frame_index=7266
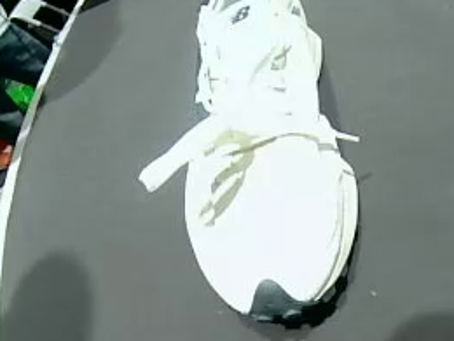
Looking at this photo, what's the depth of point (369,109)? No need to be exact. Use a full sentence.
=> In this image, the depth of point (369,109) is roughly 28 cm.
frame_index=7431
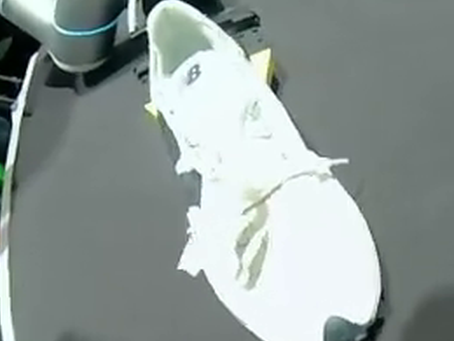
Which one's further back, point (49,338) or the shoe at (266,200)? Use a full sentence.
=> Of point (49,338) and the shoe at (266,200), the one sitting further away is point (49,338).
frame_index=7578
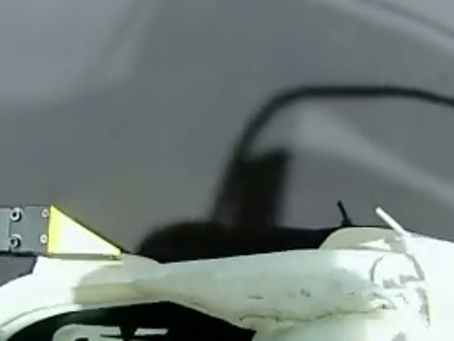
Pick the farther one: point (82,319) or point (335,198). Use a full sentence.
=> In terms of distance to the camera, between point (82,319) and point (335,198) the larger belongs to point (335,198).
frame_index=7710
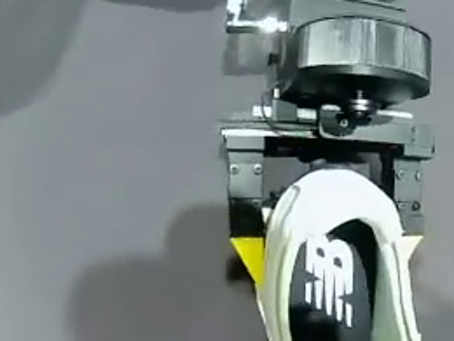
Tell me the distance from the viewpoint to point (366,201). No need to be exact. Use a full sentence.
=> Measured from the camera, point (366,201) is 16 cm away.
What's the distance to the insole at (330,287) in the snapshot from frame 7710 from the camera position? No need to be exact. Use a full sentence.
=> The depth of the insole at (330,287) in the snapshot from frame 7710 is 21 cm.
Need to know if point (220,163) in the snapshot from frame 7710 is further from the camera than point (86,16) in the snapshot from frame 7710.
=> No.
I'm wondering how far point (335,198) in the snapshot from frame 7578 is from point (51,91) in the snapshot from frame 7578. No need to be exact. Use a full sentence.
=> From point (51,91) in the snapshot from frame 7578 to point (335,198) in the snapshot from frame 7578 it is 19 cm.
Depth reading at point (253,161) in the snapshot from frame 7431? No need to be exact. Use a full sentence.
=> Looking through the camera, point (253,161) in the snapshot from frame 7431 is about 20 cm away.
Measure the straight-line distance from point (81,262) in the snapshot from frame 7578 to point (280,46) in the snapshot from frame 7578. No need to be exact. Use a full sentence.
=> In the real scene, point (81,262) in the snapshot from frame 7578 and point (280,46) in the snapshot from frame 7578 are separated by 17 cm, point to point.
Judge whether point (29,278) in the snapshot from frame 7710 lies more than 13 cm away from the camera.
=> Yes.
